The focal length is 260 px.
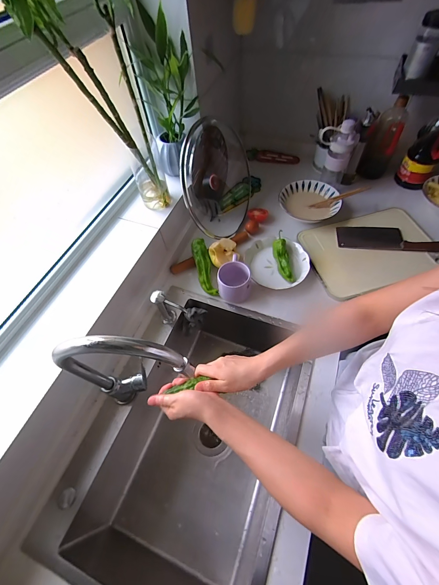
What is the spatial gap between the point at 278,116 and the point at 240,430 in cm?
123.8

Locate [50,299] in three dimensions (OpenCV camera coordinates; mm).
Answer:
(-440, 18, 690)

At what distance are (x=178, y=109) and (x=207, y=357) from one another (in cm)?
77.4

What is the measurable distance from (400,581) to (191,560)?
1.936 feet

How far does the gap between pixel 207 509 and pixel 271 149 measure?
1.257 m

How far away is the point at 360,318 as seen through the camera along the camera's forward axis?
432mm

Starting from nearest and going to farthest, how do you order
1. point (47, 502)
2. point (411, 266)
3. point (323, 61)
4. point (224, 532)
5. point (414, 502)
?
point (414, 502) → point (47, 502) → point (224, 532) → point (411, 266) → point (323, 61)

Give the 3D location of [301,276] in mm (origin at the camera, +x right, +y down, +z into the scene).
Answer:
(233, -45, 751)

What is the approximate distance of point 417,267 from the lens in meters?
0.782

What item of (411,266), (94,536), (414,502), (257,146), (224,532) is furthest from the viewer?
(257,146)

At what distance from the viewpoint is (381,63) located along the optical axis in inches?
32.06

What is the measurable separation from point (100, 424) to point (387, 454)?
573mm

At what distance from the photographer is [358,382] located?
406mm

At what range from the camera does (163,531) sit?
657 mm

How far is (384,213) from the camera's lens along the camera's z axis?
882mm

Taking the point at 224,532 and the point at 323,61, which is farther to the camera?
the point at 323,61

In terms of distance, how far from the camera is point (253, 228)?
2.903 feet

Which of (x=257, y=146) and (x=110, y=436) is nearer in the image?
(x=110, y=436)

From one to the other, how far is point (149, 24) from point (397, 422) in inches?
37.49

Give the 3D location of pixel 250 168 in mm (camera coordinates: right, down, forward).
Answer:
(129, -508, 1083)

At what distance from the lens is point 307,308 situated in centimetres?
73.0

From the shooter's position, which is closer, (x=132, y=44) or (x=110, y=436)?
(x=110, y=436)

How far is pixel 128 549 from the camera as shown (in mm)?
610
